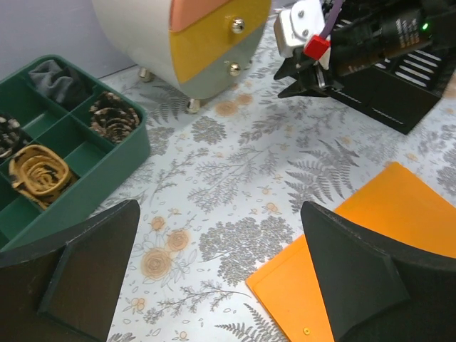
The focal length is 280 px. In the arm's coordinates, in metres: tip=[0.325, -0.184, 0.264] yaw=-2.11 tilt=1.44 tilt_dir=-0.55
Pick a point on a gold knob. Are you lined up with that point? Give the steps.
Gold knob: pixel (238, 25)
Spot straight below the gripper: (217, 289)
Gap right in the image ≈ 0.025 m
Gap up in the image ≈ 0.330 m
Image right, in the arm's axes = (cos(yaw), sin(yaw)) = (cos(-2.11), sin(-2.11)) = (-0.513, -0.858)
Image up, in the arm's axes = (-sin(yaw), cos(yaw)) = (0.858, -0.513)
Move = gap right × image right + gap up × image up = 0.025 × (-0.513, -0.858) + 0.330 × (0.858, -0.513) = (0.270, -0.191) m
Goal = tip + move = (0.325, -0.184) + (0.270, -0.191) = (0.595, -0.375) m
Distance to move = √(0.270² + (-0.191)²) = 0.331 m
Lined up (within 0.02 m)? 0.331 ≥ 0.02, so no
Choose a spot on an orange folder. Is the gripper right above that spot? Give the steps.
Orange folder: pixel (395, 206)
Spot straight below the gripper: (217, 289)
Gap right in the image ≈ 0.261 m
Gap up in the image ≈ 0.113 m
Image right, in the arm's axes = (cos(yaw), sin(yaw)) = (cos(-2.11), sin(-2.11)) = (-0.513, -0.858)
Image up, in the arm's axes = (-sin(yaw), cos(yaw)) = (0.858, -0.513)
Move = gap right × image right + gap up × image up = 0.261 × (-0.513, -0.858) + 0.113 × (0.858, -0.513) = (-0.037, -0.282) m
Goal = tip + move = (0.325, -0.184) + (-0.037, -0.282) = (0.288, -0.466) m
Distance to move = √((-0.037)² + (-0.282)²) = 0.284 m
Lined up (within 0.02 m)? 0.284 ≥ 0.02, so no
